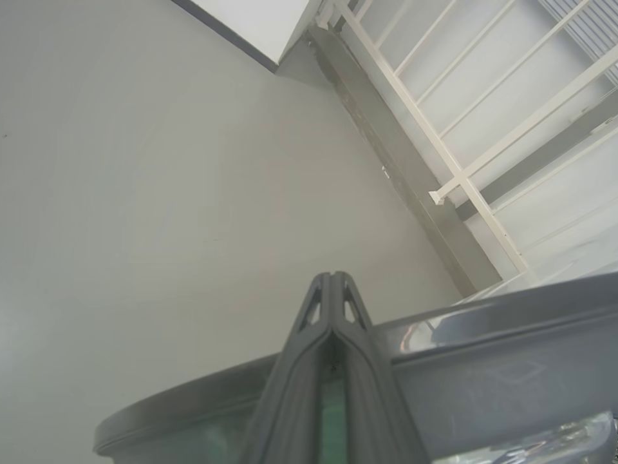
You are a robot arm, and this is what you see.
- Between point (177, 361) and the white railing at (463, 180), what's the distance? (Unit: inches) Number only.
= 37.4
- I want to know how far the white railing at (463, 180) is from the camera. (Unit: inches) Number only.
= 39.5
- Please tell me the depth of point (177, 361) as seen from the camera. (Unit: inches) Number only.
= 22.5
- what is distance of point (194, 325) to the camera
(Unit: inches) Number only.
= 24.3
- Which of these is closer to the viewer: point (6, 440) or point (107, 328)?
= point (6, 440)
- At what distance from the camera does point (52, 446) appear? (Unit: inches) Number only.
= 17.5
- What's the distance to point (109, 333) from the camera position? (Unit: inches) Number only.
= 21.6
- At what distance from the camera does point (66, 421) appear? (Unit: inches) Number only.
= 18.4
